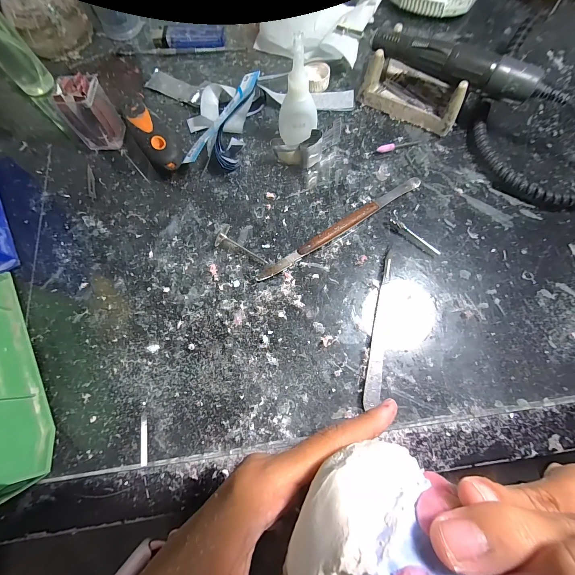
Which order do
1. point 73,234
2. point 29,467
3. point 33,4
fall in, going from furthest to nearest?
point 33,4 > point 73,234 > point 29,467

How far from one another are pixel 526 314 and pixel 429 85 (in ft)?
0.796

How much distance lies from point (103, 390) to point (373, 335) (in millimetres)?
214

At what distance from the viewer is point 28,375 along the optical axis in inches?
8.17

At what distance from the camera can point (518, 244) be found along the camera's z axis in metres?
0.234

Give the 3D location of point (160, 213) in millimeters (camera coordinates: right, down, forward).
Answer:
(-119, -70, 255)

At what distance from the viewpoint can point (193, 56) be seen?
0.316 meters

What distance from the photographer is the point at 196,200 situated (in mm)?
258

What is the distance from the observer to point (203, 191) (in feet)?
0.855

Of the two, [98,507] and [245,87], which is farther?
[245,87]

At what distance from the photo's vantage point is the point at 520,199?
248mm

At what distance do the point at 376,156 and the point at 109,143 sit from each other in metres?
0.267

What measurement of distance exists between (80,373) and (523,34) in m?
0.521

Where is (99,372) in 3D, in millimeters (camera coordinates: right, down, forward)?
(-148, 67, 214)

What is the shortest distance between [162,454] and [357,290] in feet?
0.631

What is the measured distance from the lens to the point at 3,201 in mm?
259

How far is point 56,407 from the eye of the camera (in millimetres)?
206

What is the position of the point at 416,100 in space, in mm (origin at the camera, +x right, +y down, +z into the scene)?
(130, -188, 274)

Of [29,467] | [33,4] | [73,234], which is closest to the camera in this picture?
[29,467]

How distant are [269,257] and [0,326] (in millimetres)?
214

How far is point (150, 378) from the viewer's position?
21.2 cm

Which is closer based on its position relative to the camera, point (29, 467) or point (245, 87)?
point (29, 467)
